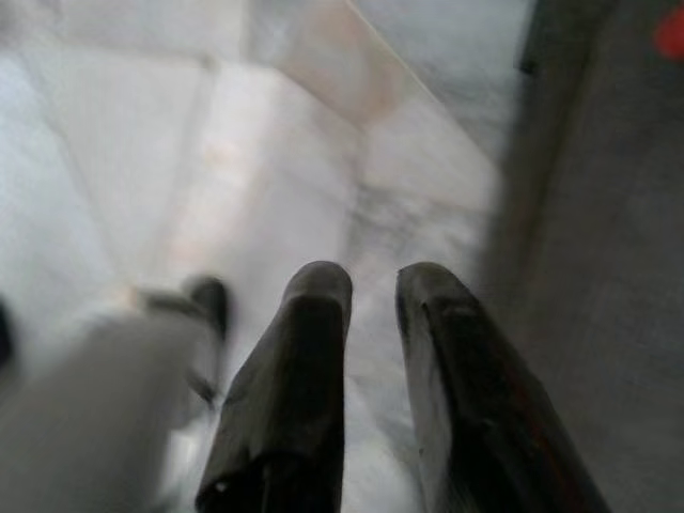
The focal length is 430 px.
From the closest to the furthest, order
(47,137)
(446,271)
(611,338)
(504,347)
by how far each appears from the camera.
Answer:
(504,347), (446,271), (611,338), (47,137)

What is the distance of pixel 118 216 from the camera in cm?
60.5

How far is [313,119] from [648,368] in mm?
506

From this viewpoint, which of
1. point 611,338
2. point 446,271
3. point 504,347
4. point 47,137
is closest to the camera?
point 504,347

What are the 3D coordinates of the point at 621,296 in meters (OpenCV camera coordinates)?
(0.220, 0.031, 0.329)

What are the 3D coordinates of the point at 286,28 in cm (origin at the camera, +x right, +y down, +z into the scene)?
(-7.3, -33.1, 61.9)

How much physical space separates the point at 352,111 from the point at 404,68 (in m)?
0.106

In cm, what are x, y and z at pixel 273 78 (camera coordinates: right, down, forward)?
(-9.4, -25.8, 62.1)

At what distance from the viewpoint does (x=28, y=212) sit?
1.925ft

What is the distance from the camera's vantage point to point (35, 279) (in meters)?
0.595

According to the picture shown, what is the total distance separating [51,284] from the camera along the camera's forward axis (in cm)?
59.8

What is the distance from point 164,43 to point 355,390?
1.907ft

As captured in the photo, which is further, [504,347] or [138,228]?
[138,228]

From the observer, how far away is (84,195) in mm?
596

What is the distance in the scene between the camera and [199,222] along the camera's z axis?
0.621 meters

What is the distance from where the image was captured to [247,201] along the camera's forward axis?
2.061 ft

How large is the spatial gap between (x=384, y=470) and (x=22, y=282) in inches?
23.76

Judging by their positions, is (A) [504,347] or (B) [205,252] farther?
(B) [205,252]

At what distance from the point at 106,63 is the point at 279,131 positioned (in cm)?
25.0

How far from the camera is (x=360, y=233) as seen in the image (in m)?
0.657

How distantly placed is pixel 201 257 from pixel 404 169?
0.331m

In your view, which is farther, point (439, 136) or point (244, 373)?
point (439, 136)

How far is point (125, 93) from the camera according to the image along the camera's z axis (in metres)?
0.594
